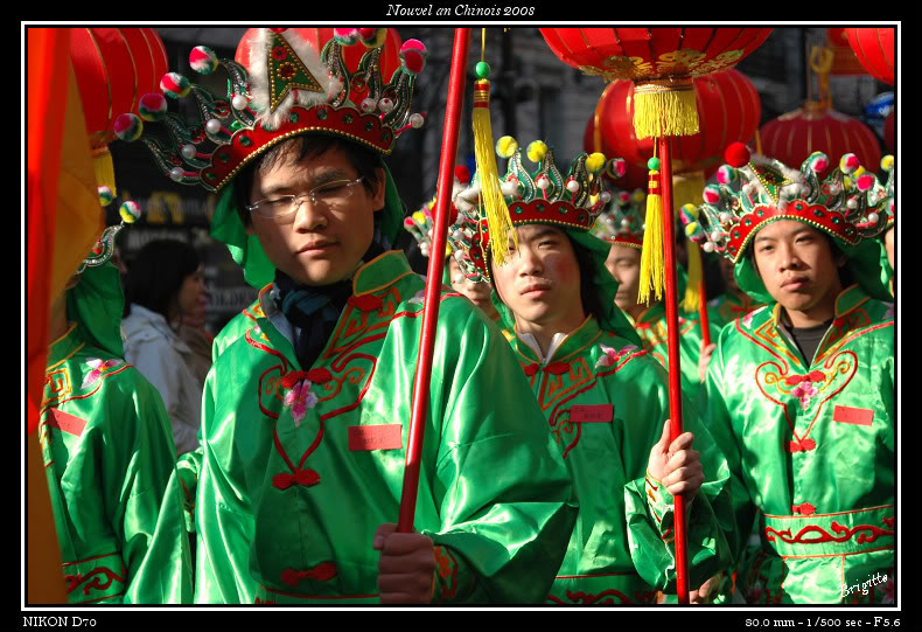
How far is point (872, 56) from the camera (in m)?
5.56
